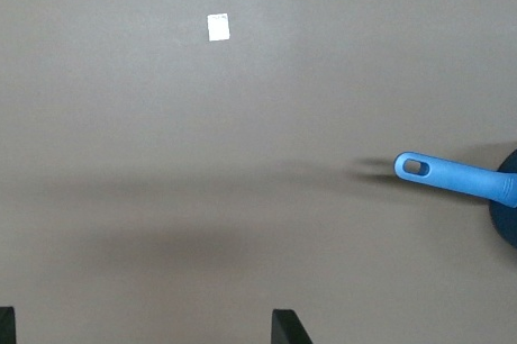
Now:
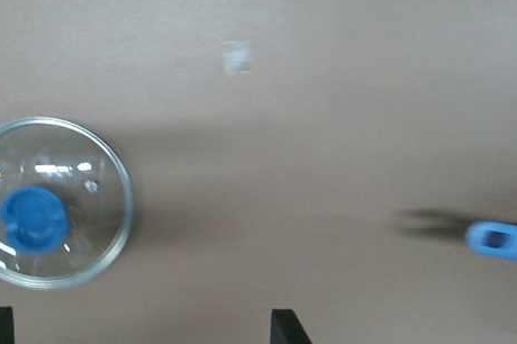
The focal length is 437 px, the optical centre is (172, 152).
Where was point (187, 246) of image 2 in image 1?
[177, 180]
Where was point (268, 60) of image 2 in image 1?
[243, 29]
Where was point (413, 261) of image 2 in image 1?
[369, 203]
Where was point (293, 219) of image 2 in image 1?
[265, 161]
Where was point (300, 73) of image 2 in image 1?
[270, 40]
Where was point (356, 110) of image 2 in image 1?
[317, 72]
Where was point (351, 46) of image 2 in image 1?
[312, 19]
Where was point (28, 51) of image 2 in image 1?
[58, 20]
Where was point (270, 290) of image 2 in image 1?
[245, 221]
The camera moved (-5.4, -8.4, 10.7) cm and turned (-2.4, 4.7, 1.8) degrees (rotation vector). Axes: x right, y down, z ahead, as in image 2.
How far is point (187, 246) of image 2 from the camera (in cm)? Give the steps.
Same point in image 1: (177, 180)
Lens distortion: small
Without the rotation = (177, 180) rotated by (2.4, -4.7, -1.8) degrees = (142, 162)
Shift in y = 162 - 246 = -84 px
Pixels from centre = 162 - 152 = 10 px
Depth = (focal length * move down - pixels from centre * move ahead) / shift = (437 * (-8.4) - 10 * 10.7) / (-84) = (-3670.8 - 107) / (-84) = -3777.8 / (-84) = 45.0 cm
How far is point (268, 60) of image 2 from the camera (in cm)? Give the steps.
Same point in image 1: (243, 29)
Lens distortion: small
Without the rotation = (243, 29) rotated by (2.4, -4.7, -1.8) degrees = (203, 9)
Shift in x = 203 - 268 = -65 px
Pixels from centre = 203 - 172 = 31 px
Depth = (focal length * move right - pixels from centre * move ahead) / shift = (437 * (-5.4) - 31 * 10.7) / (-65) = (-2359.8 - 331.7) / (-65) = -2691.5 / (-65) = 41.4 cm
